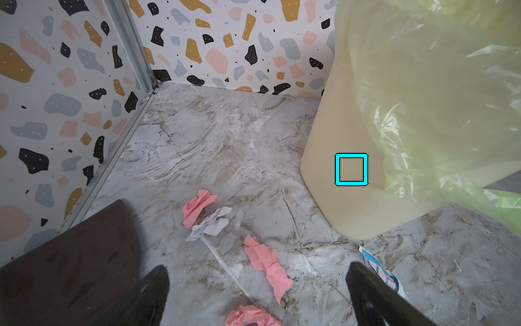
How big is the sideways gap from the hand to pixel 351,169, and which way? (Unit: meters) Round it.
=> right: 0.12 m
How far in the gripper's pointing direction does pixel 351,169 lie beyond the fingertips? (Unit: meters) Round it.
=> 0.13 m
